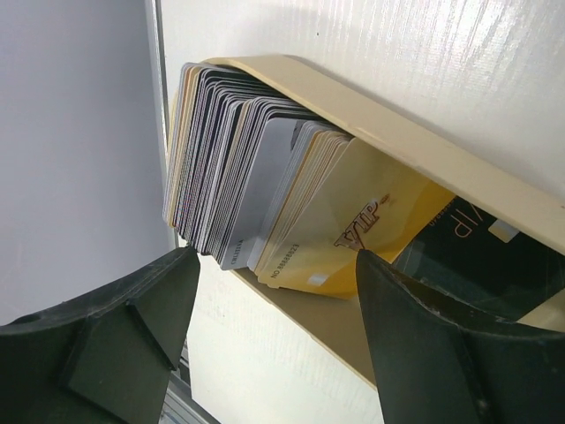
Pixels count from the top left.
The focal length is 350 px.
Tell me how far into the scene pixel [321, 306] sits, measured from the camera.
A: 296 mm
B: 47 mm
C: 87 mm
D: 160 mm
D

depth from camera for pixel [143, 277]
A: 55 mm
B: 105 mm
B

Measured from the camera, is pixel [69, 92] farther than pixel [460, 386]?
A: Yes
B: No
A

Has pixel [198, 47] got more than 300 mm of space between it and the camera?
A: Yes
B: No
B

